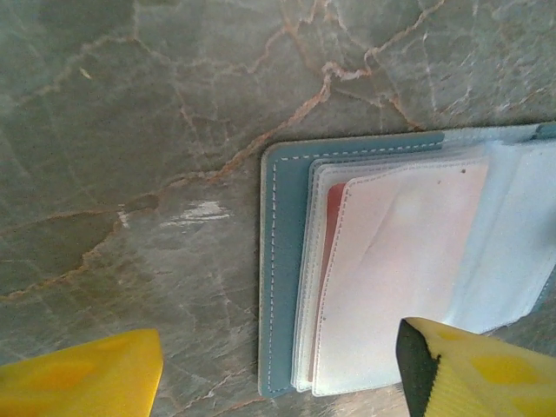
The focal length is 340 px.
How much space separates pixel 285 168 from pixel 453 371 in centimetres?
6.0

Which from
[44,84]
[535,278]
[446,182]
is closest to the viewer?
[44,84]

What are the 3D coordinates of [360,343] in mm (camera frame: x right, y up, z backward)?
(31, -48, -121)

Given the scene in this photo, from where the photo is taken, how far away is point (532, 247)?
0.147m

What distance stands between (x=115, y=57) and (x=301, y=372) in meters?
0.116

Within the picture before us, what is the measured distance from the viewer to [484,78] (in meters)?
0.106

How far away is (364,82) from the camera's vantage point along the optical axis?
9.2cm

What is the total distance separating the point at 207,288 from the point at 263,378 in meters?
0.050

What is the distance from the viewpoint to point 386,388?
182 millimetres

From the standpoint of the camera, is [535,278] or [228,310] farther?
[535,278]

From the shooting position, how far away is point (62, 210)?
8.1 cm

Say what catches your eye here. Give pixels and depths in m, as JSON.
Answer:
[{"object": "grey marbled table", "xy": [130, 130], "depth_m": 0.078}]

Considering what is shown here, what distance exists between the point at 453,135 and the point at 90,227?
111 mm

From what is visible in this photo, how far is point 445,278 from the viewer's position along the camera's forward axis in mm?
126

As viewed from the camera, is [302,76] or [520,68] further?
[520,68]

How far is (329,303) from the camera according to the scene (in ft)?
0.356

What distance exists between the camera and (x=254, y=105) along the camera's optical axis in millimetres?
85

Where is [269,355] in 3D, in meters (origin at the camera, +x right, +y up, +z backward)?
(-0.002, -0.055, -0.127)
